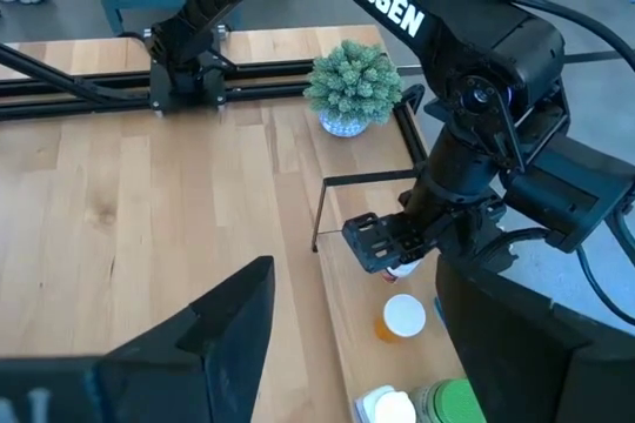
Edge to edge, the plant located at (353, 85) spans 14 cm.
